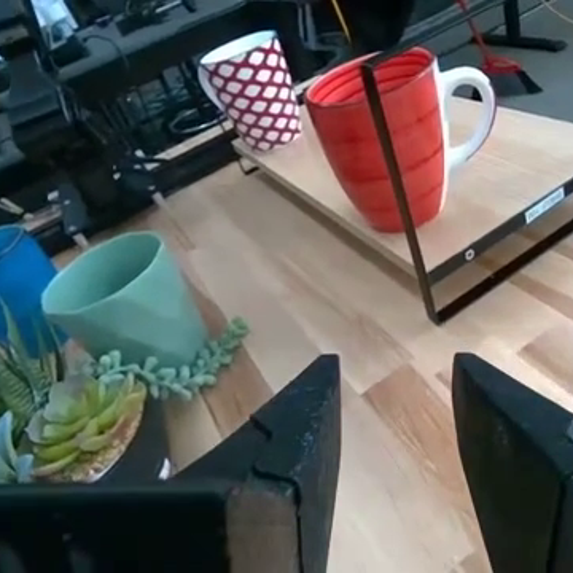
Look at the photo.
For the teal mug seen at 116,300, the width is 7.8 cm.
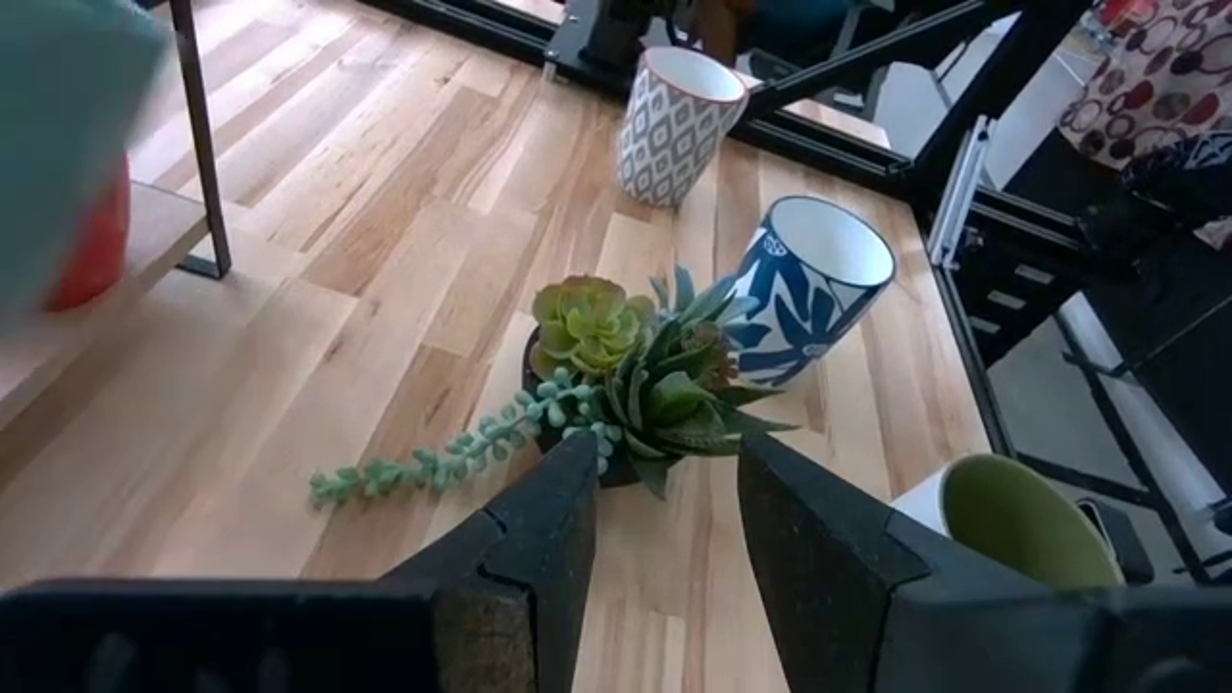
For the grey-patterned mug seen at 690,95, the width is 7.8 cm.
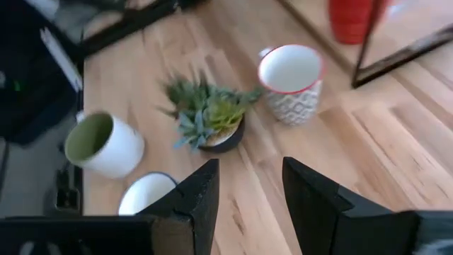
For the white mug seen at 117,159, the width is 12.3 cm.
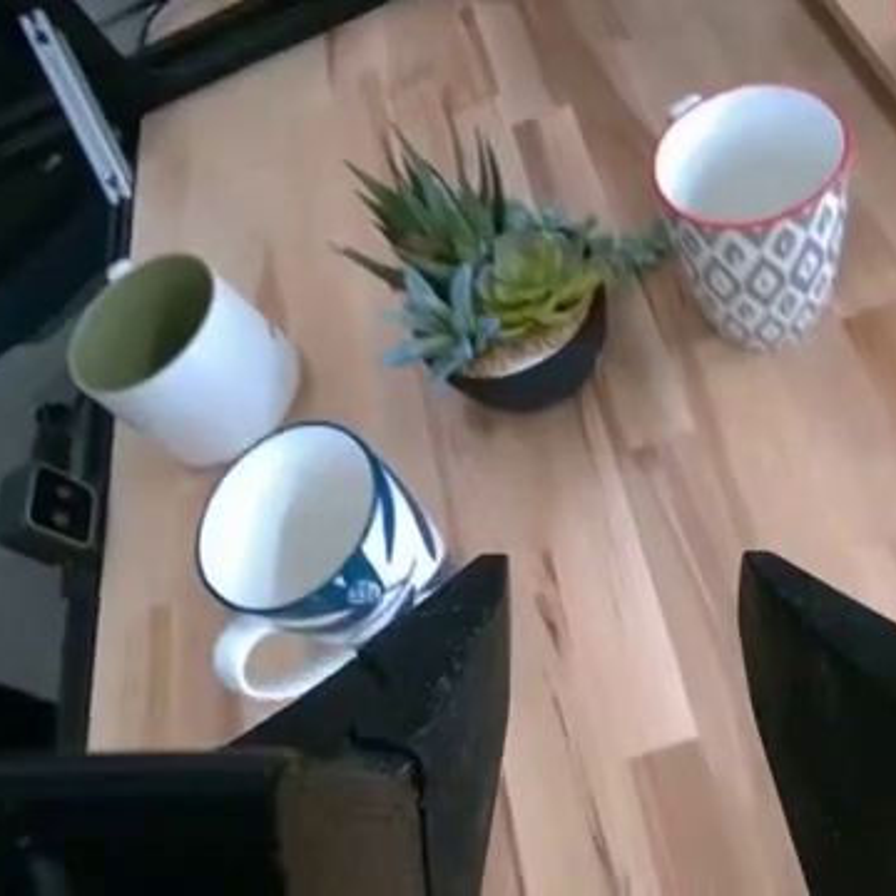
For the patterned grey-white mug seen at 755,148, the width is 7.6 cm.
